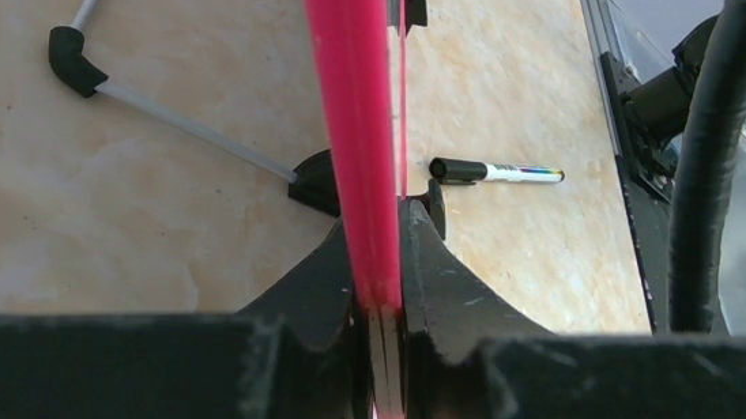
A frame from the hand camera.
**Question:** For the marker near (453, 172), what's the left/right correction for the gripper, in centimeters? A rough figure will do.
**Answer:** 4cm right

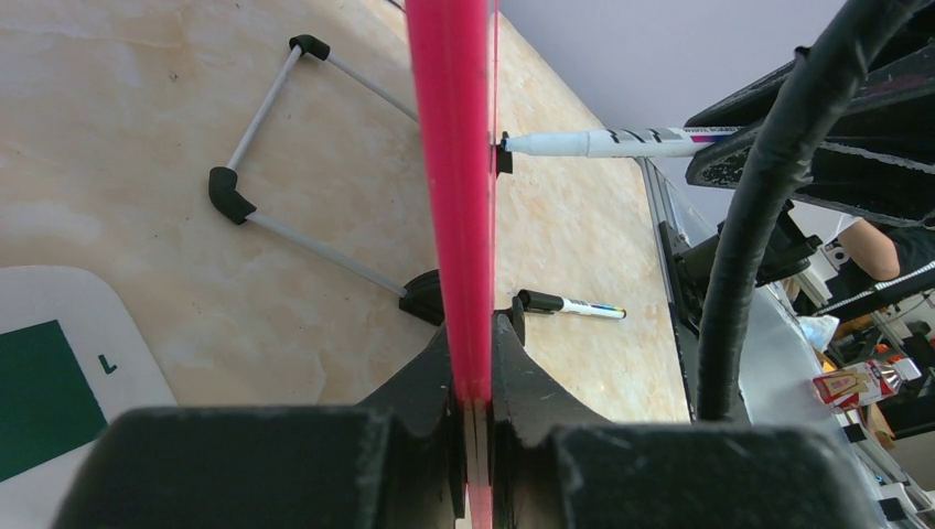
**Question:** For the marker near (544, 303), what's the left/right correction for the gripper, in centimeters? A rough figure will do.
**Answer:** 5cm right

